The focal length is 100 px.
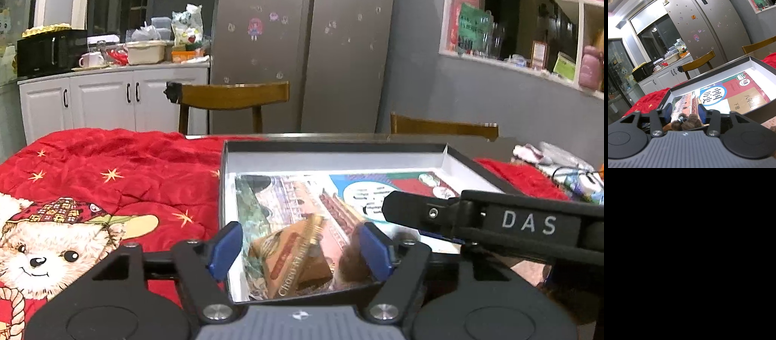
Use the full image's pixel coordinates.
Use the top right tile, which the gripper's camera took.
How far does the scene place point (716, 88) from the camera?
0.282 m

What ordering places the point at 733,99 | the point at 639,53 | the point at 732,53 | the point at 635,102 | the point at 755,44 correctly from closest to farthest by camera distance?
the point at 733,99, the point at 755,44, the point at 732,53, the point at 635,102, the point at 639,53

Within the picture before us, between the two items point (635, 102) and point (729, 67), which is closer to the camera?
point (729, 67)

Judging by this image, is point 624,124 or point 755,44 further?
point 755,44

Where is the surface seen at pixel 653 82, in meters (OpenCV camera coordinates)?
(-0.803, -0.019, 1.945)

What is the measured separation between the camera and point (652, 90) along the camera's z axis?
2024 mm

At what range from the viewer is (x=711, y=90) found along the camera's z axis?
0.287m

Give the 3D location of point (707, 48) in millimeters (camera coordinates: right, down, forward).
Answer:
(220, -490, 1275)

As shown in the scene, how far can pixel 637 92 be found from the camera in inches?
82.81

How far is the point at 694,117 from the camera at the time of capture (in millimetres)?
174

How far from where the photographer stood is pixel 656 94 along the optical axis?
49.4 centimetres

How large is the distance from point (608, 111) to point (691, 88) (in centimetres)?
172.1

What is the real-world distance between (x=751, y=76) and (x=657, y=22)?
236.7 centimetres

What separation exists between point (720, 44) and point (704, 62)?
448mm

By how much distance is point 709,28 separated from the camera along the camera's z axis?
3.808ft

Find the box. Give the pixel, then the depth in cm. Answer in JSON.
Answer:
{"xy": [756, 64], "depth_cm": 24.2}

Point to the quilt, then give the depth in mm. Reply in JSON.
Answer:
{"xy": [648, 102], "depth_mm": 485}

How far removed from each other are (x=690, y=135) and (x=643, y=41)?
2.624 m

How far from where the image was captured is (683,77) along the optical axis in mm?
1848
